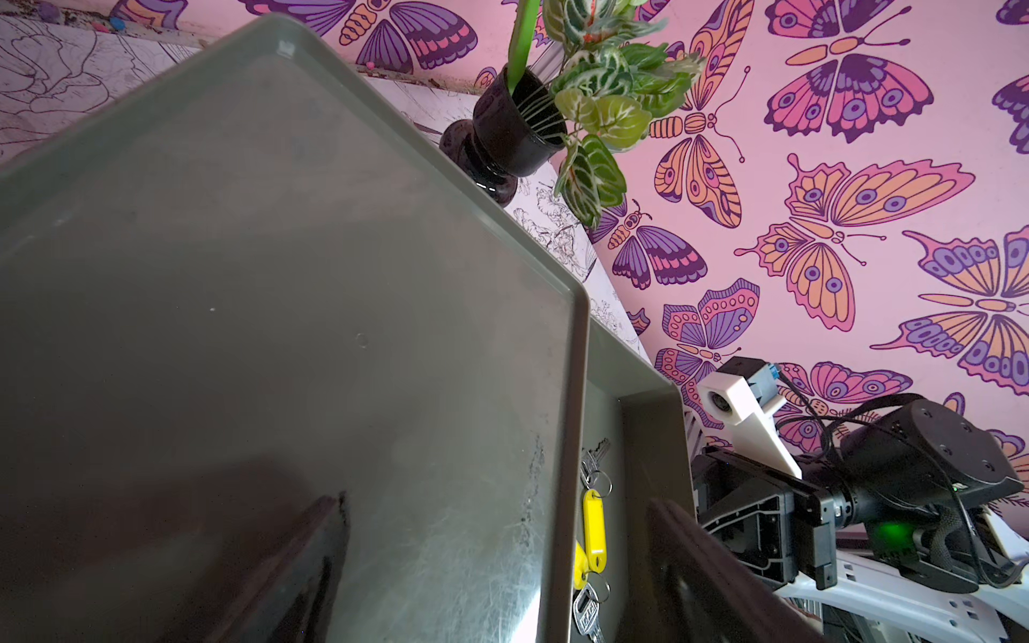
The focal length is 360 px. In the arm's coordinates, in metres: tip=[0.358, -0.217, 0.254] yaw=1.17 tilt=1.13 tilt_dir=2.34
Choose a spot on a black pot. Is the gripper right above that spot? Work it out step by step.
Black pot: pixel (494, 146)
Going straight down, the gripper lands at: (425, 522)
Gap right in the picture ≈ 0.080 m
Gap up in the picture ≈ 0.314 m
Picture right, in the arm's axes = (cos(yaw), sin(yaw)) = (cos(1.17), sin(1.17)) = (0.390, 0.921)
Picture up, in the arm's axes = (-sin(yaw), cos(yaw)) = (-0.921, 0.390)
Move = gap right * picture right + gap up * picture up = 0.080 * (0.390, 0.921) + 0.314 * (-0.921, 0.390) = (-0.258, 0.196) m
New position = tip + move = (0.358, -0.217) + (-0.258, 0.196) = (0.100, -0.021) m
Distance to move = sqrt((-0.258)^2 + 0.196^2) = 0.324 m
Lined up (within 0.02 m)? 0.324 >= 0.02, so no
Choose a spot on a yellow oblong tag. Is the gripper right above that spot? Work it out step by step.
Yellow oblong tag: pixel (591, 501)
Going straight down, the gripper lands at: (425, 522)
Gap right in the picture ≈ 0.163 m
Gap up in the picture ≈ 0.016 m
Picture right, in the arm's axes = (cos(yaw), sin(yaw)) = (cos(1.17), sin(1.17)) = (0.390, 0.921)
Picture up, in the arm's axes = (-sin(yaw), cos(yaw)) = (-0.921, 0.390)
Move = gap right * picture right + gap up * picture up = 0.163 * (0.390, 0.921) + 0.016 * (-0.921, 0.390) = (0.049, 0.156) m
New position = tip + move = (0.358, -0.217) + (0.049, 0.156) = (0.407, -0.061) m
Distance to move = sqrt(0.049^2 + 0.156^2) = 0.164 m
Lined up (within 0.02 m)? 0.164 >= 0.02, so no
